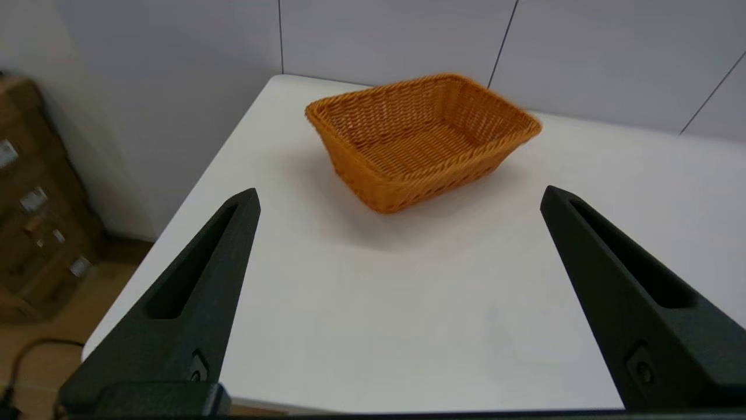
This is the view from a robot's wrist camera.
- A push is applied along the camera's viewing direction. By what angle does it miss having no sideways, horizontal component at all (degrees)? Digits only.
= 47
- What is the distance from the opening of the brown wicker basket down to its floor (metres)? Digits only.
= 0.086
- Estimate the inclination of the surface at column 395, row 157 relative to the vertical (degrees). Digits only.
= 88
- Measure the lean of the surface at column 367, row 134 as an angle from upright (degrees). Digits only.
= 12
